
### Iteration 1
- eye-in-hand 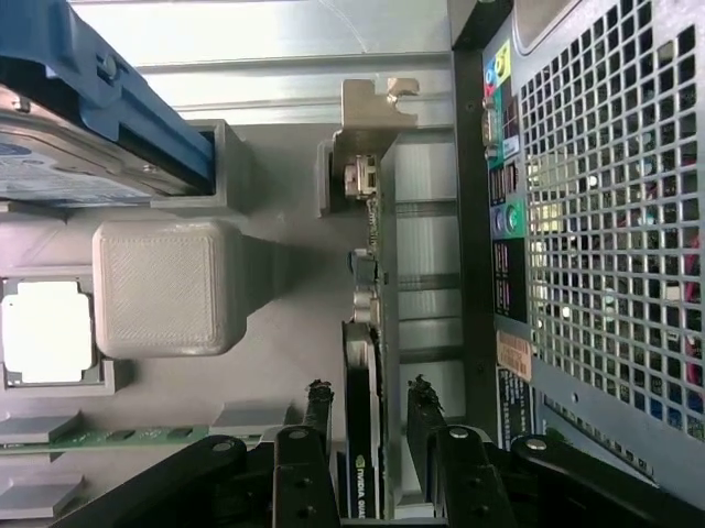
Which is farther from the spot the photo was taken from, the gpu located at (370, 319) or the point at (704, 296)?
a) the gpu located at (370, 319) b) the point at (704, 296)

a


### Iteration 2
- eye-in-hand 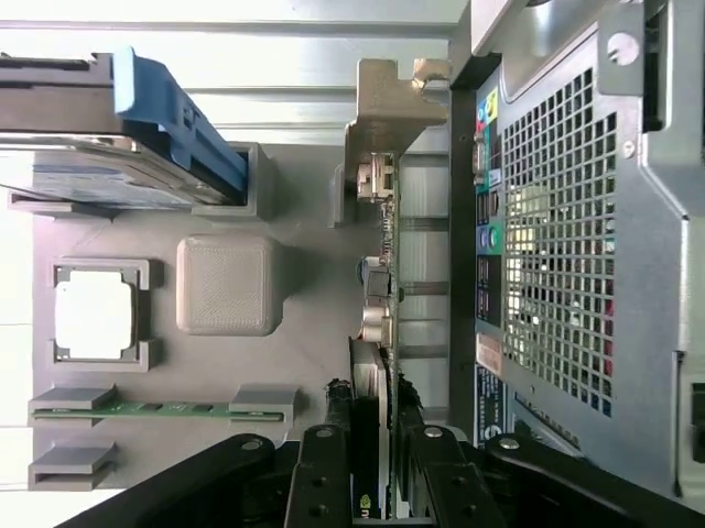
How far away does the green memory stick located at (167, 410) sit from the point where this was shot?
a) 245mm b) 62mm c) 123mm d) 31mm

a

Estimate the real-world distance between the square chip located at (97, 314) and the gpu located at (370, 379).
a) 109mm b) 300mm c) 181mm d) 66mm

c

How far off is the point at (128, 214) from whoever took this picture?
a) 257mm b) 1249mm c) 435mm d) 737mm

a

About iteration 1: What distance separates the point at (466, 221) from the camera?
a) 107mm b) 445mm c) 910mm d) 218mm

d

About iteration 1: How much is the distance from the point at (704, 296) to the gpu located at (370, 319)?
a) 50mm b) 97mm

b

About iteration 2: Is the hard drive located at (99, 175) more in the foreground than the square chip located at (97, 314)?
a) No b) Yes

b

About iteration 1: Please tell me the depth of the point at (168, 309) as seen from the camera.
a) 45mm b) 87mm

b

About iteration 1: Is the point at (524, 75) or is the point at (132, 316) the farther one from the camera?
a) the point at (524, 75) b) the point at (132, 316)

a

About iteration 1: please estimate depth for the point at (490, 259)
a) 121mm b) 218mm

b

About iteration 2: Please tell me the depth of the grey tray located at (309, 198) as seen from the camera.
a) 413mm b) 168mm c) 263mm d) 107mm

c

